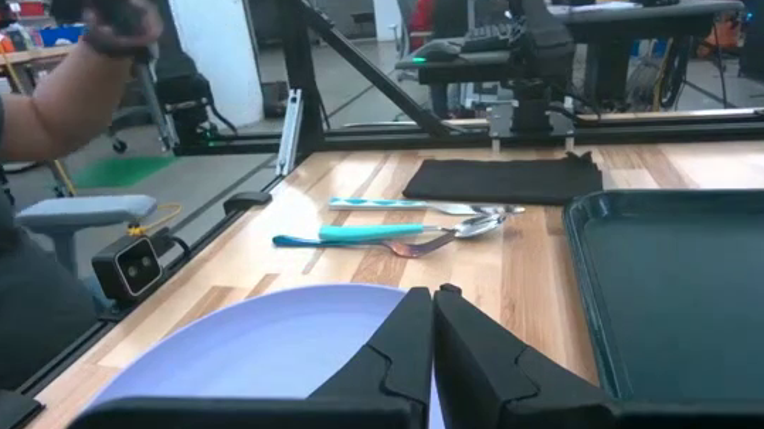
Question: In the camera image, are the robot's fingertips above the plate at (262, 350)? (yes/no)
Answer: yes

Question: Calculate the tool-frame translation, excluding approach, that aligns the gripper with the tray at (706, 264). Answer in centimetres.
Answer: 26.2 centimetres to the right, 11.2 centimetres down

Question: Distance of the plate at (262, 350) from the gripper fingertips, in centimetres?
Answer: 25.5 centimetres

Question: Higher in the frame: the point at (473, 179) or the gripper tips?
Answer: the point at (473, 179)

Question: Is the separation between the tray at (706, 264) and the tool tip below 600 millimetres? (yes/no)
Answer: yes

